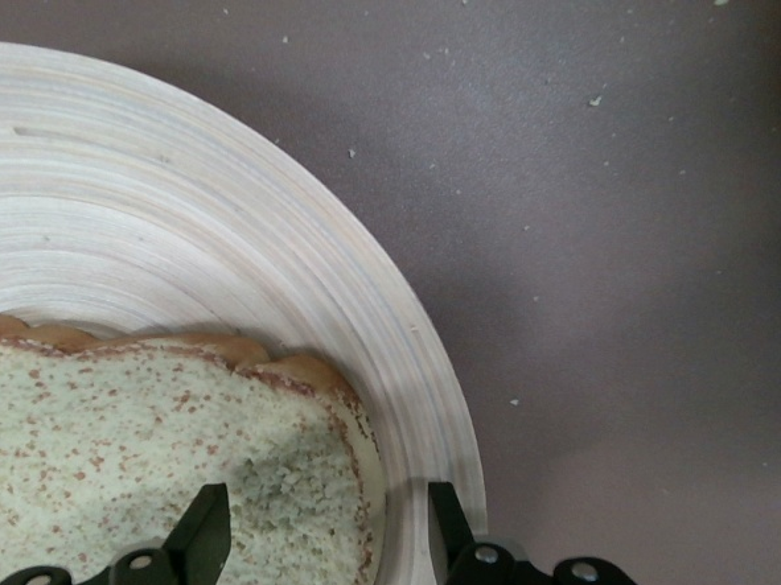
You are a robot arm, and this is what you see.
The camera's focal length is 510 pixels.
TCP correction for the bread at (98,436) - Left: 72 millimetres, up: 23 millimetres
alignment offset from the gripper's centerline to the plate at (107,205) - Left: 68 millimetres, up: 95 millimetres
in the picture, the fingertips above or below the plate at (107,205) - Below
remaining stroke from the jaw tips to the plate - 5 millimetres
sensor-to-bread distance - 161 millimetres
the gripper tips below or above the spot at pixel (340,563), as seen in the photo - Above
